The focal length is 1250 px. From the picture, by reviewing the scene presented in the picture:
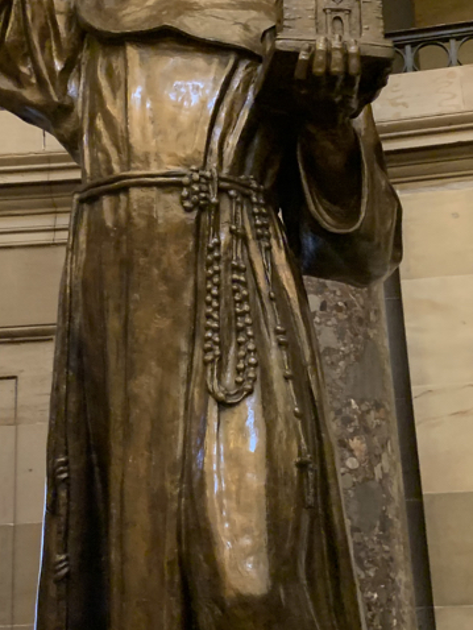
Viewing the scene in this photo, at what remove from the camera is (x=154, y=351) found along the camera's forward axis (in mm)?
1670

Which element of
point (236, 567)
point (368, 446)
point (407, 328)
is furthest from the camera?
point (407, 328)

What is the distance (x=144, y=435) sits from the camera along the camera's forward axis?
164 centimetres

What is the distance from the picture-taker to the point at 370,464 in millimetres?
3043

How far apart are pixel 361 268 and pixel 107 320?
0.40 m

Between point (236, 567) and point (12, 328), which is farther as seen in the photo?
point (12, 328)

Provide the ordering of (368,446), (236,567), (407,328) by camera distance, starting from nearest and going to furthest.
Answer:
(236,567) → (368,446) → (407,328)

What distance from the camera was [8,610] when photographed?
490cm

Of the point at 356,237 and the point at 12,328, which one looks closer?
the point at 356,237

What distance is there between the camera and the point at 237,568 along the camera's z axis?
1.52 meters

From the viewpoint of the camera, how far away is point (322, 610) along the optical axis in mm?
1611

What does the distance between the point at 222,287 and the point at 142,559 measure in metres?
0.37

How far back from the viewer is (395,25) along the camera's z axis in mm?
8046

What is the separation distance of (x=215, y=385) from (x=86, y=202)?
369 millimetres

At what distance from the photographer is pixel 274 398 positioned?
163 cm

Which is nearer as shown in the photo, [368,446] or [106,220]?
[106,220]

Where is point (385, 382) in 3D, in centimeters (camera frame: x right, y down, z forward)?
(37, 17, 312)

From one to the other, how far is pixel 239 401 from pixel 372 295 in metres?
1.60

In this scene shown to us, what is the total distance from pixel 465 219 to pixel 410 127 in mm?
433

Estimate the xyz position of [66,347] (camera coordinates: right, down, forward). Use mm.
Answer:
(-241, 46, 1779)

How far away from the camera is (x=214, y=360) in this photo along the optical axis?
1.63 m

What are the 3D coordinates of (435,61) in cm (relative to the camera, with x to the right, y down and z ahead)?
(109, -139, 685)

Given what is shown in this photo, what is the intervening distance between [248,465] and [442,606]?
3.23m
